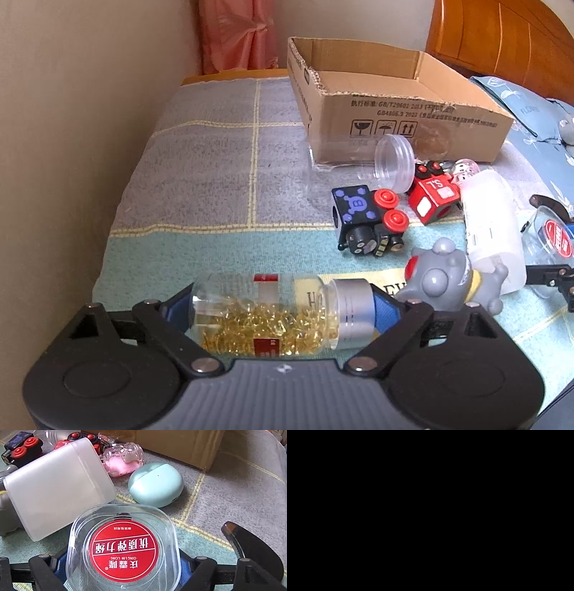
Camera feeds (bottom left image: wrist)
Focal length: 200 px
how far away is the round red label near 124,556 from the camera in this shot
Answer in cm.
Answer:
10.3 centimetres
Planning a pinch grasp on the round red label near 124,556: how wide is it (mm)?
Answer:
39 millimetres
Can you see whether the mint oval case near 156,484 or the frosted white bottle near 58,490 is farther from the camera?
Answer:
The mint oval case
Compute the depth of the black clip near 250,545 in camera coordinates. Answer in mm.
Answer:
154 millimetres
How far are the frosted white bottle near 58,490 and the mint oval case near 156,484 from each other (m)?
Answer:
0.089 metres
